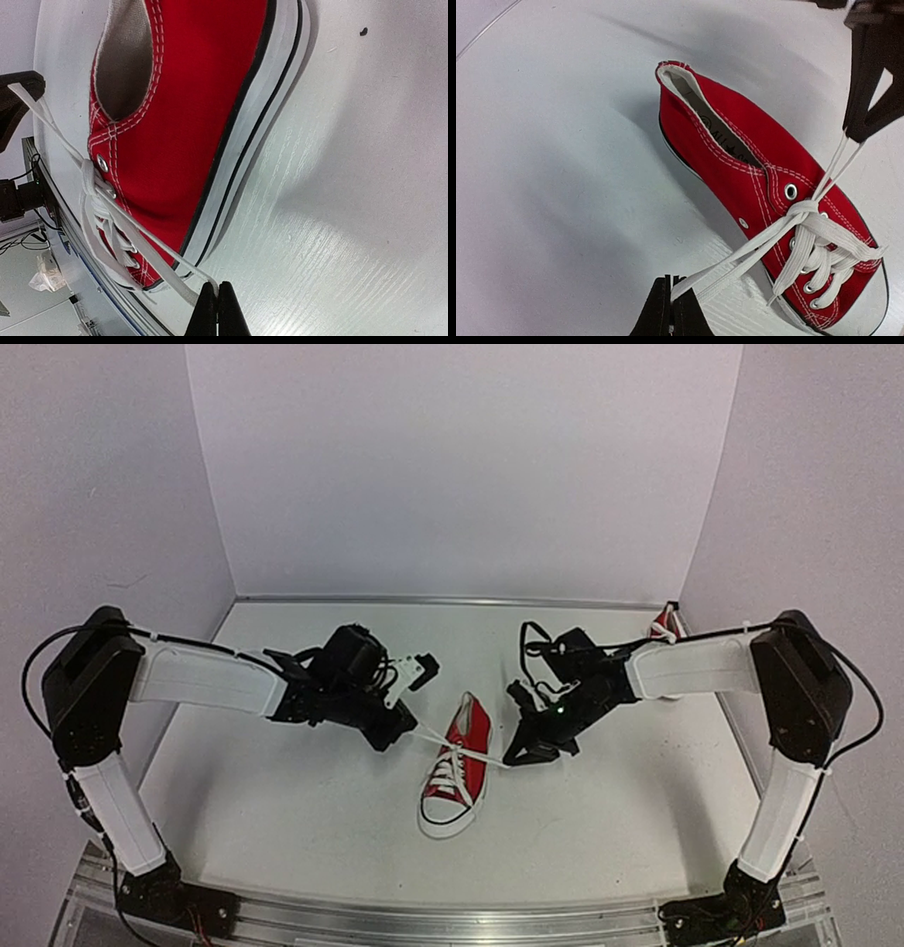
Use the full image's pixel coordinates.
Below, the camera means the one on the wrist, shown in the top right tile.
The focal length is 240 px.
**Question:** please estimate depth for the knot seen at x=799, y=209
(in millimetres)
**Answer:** 108 mm

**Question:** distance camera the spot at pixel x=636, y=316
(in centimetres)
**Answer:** 15.3 cm

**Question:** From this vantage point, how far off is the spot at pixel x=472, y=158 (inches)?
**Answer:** 7.8 in

